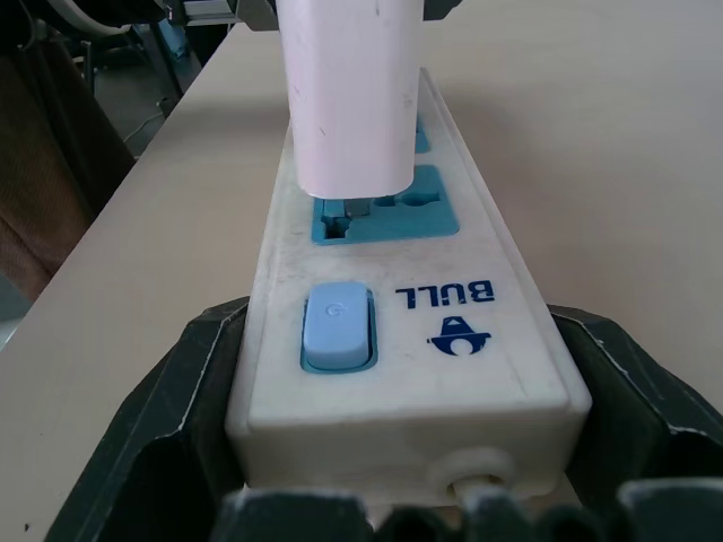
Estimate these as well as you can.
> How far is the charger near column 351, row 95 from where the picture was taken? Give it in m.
0.070 meters
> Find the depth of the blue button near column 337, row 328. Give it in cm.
7.2 centimeters
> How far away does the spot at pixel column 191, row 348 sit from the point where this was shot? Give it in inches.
2.8 inches
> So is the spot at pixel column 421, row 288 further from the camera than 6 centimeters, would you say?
Yes
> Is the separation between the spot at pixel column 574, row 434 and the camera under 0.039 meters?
No
